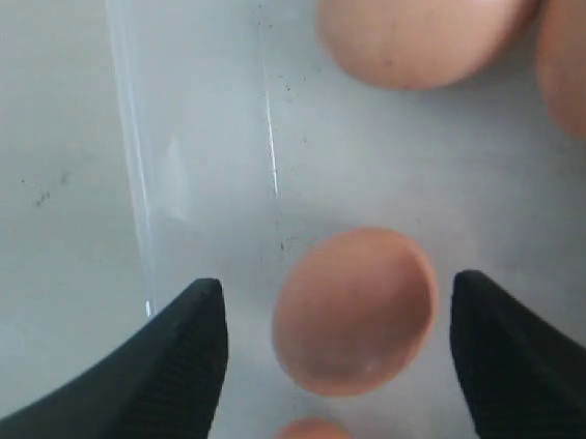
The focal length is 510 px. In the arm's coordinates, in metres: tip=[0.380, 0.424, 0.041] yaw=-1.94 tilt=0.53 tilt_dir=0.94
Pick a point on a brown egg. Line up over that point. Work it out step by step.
Brown egg: at (353, 310)
Where the gripper would land: (370, 283)
Offset right in the image ≈ -0.003 m
Offset up in the image ≈ -0.006 m
Image right, in the arm's axes = (cos(yaw), sin(yaw)) = (cos(-1.94), sin(-1.94)) = (-0.361, -0.933)
Image up, in the arm's axes = (-sin(yaw), cos(yaw)) = (0.933, -0.361)
Move = offset right * image right + offset up * image up = -0.003 * (-0.361, -0.933) + (-0.006) * (0.933, -0.361) = (-0.005, 0.005) m
Target = tip + move = (0.380, 0.424) + (-0.005, 0.005) = (0.375, 0.429) m
Length of the move = sqrt((-0.005)^2 + 0.005^2) = 0.007 m
Lined up before the move (within 0.02 m)? 0.007 < 0.02, so yes
